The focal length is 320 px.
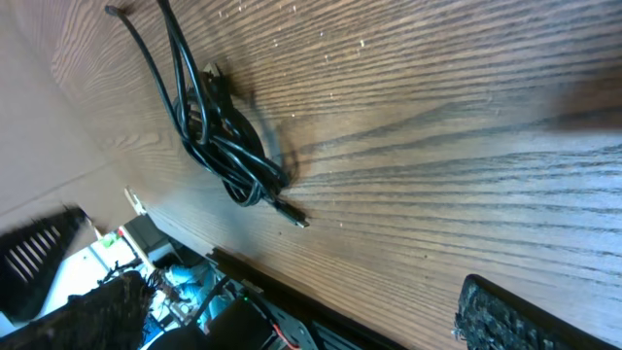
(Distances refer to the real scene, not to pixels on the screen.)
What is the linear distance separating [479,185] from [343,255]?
0.129 meters

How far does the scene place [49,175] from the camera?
0.689 m

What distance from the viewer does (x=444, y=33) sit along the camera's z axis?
110mm

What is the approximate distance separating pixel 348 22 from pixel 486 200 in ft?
0.313

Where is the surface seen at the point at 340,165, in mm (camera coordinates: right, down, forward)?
(19, -4, 186)

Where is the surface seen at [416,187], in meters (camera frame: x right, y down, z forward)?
(0.053, 0.007, 0.156)

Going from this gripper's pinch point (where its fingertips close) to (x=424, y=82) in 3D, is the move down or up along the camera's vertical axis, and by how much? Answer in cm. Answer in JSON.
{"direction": "up", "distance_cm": 7.1}

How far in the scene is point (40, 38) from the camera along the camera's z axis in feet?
1.826

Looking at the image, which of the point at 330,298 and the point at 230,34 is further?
the point at 330,298

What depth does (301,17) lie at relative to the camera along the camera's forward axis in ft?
0.480

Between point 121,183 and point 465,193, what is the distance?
0.837 m

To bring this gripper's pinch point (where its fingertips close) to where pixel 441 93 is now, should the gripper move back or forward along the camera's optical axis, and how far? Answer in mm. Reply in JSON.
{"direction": "forward", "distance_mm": 27}

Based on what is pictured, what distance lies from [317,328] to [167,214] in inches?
16.94

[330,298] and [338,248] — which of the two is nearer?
[338,248]

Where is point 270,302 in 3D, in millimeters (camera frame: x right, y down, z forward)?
(-41, 142, 346)

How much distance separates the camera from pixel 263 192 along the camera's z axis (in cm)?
22.6

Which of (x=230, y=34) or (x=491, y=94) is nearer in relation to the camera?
(x=491, y=94)

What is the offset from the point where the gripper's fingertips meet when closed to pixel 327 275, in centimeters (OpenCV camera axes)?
(1.7, 5.5, 18.3)

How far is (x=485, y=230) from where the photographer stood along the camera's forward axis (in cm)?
14.1

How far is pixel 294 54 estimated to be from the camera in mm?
162

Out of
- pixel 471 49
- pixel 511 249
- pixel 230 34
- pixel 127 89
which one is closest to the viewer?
pixel 471 49

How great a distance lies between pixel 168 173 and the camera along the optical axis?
18.06 inches

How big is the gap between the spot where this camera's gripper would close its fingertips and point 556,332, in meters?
0.059

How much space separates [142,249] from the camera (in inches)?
124.05

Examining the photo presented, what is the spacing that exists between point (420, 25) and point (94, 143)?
0.832 metres

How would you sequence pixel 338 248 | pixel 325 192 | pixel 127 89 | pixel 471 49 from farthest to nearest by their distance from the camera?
1. pixel 127 89
2. pixel 338 248
3. pixel 325 192
4. pixel 471 49
